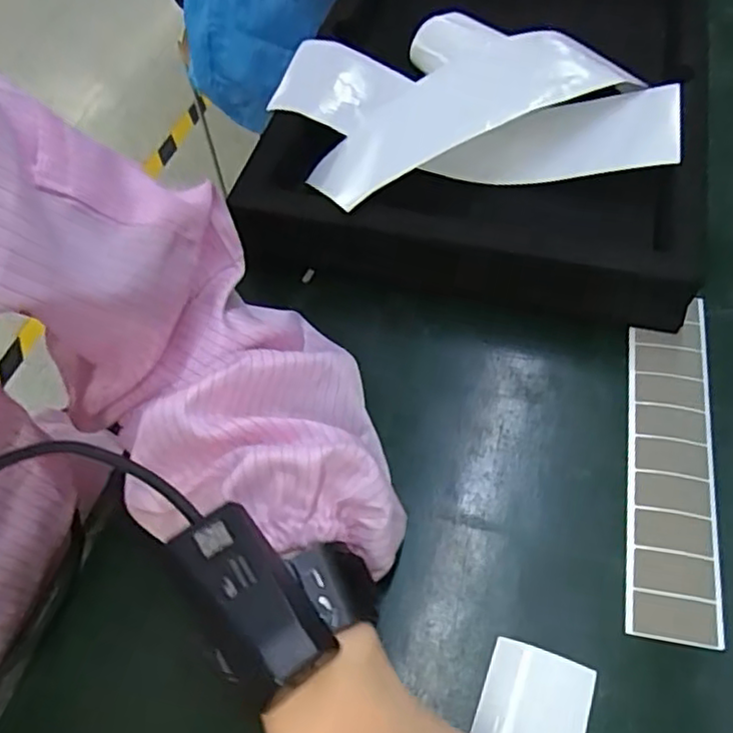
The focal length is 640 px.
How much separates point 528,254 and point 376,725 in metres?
0.26

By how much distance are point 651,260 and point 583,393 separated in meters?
0.09

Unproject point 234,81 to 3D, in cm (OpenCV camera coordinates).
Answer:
(-18.7, -41.5, 95.8)

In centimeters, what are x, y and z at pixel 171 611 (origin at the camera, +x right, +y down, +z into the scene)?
(-9.7, 12.3, 32.8)

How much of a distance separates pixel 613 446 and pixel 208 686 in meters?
0.24

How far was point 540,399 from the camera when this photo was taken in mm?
373

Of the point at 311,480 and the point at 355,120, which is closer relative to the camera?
the point at 311,480

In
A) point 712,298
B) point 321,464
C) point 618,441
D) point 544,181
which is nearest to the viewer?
point 321,464

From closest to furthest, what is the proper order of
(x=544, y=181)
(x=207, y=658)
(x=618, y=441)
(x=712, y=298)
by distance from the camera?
(x=207, y=658), (x=618, y=441), (x=712, y=298), (x=544, y=181)

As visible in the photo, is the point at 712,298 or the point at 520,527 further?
the point at 712,298

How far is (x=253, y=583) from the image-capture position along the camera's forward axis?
0.22 m

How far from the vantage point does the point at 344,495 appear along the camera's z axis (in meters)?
0.29

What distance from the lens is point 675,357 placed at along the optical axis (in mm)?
377

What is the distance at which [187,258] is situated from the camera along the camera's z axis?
11.20 inches

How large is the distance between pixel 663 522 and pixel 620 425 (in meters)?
0.06

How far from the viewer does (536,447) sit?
1.174ft

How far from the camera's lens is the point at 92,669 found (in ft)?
1.05

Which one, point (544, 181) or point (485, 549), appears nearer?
point (485, 549)

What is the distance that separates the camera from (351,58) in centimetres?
49.9

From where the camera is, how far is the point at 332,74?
1.610 ft

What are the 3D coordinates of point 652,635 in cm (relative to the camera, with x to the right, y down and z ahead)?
(14.0, 13.1, 29.7)

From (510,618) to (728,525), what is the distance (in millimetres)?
127

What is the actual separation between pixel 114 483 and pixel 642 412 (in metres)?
0.30
